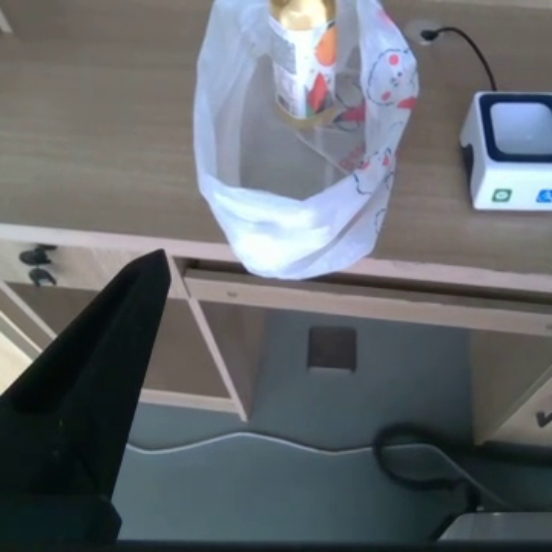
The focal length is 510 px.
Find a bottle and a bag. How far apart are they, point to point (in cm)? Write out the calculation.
Bottle: at (316, 37), depth ≈ 49.5 cm
Bag: at (295, 184), depth ≈ 53.3 cm
Difference in the image plane ≈ 13.9 cm
Depth difference = 53.3 - 49.5 = 3.8 cm
Total distance = √(difference in the image plane² + depth difference²) = √(13.9² + 3.8²) = 14.4 cm
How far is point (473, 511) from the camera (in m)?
1.031
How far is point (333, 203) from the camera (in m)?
0.410
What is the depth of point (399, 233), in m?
0.504
